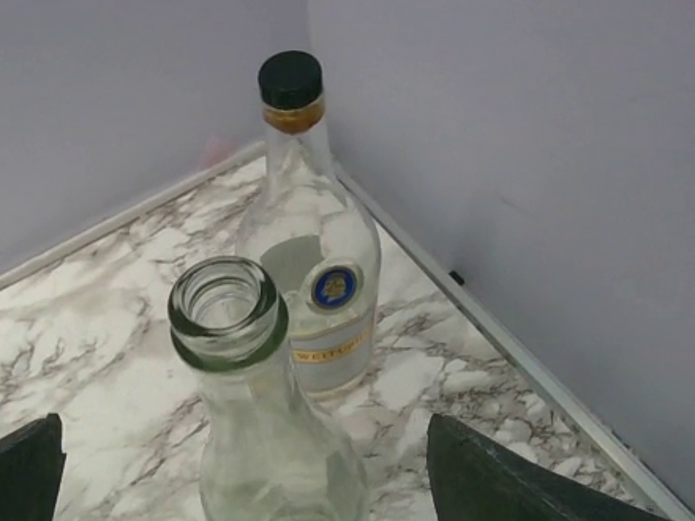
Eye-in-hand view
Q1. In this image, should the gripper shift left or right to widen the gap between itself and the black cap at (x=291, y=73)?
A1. left

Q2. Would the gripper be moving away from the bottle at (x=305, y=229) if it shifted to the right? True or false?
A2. false

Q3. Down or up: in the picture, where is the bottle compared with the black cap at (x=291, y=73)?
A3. down

